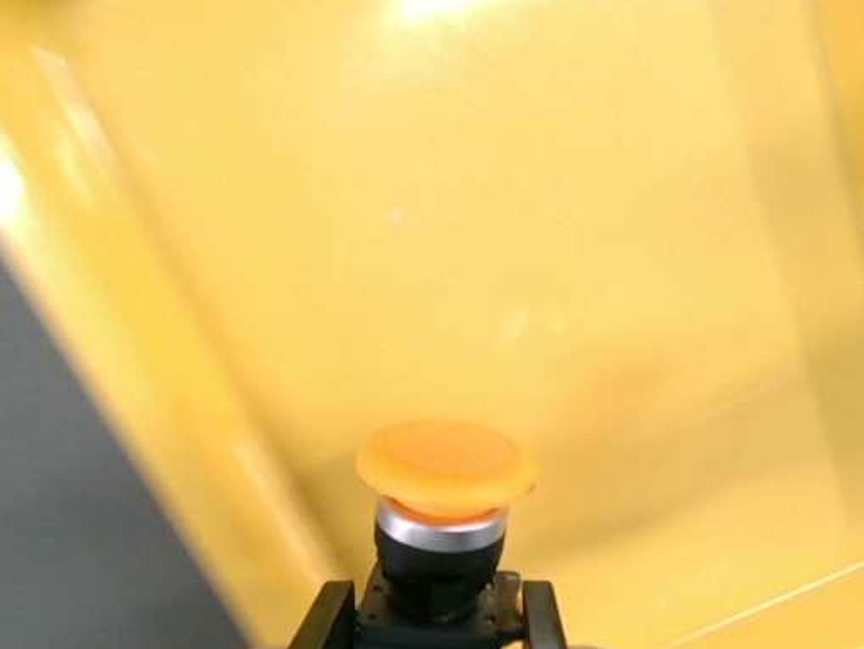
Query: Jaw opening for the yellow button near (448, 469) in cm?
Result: roughly 3.9 cm
